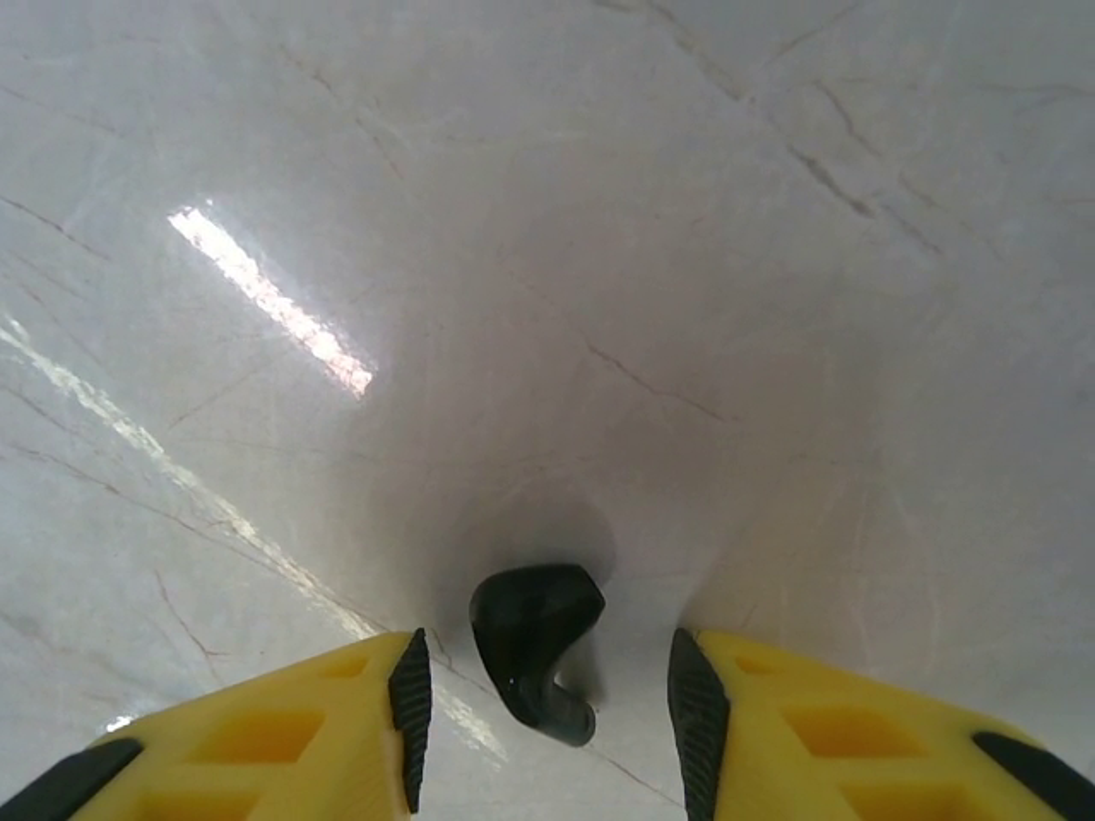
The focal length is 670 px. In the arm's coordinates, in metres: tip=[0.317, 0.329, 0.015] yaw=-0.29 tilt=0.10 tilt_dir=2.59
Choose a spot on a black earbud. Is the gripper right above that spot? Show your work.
Black earbud: pixel (531, 611)
Spot straight below the gripper: (550, 666)
Gap right in the image: about -0.001 m
Gap up in the image: about 0.015 m
Image right, in the arm's axes = (cos(yaw), sin(yaw)) = (cos(-0.29), sin(-0.29)) = (0.958, -0.286)
Image up, in the arm's axes = (-sin(yaw), cos(yaw)) = (0.286, 0.958)
Move = gap right * image right + gap up * image up = -0.001 * (0.958, -0.286) + 0.015 * (0.286, 0.958) = (0.003, 0.015) m
Target = tip + move = (0.317, 0.329) + (0.003, 0.015) = (0.320, 0.344) m
Length of the move = sqrt(0.003^2 + 0.015^2) = 0.015 m
Lined up (within 0.02 m)? 0.015 < 0.02, so yes
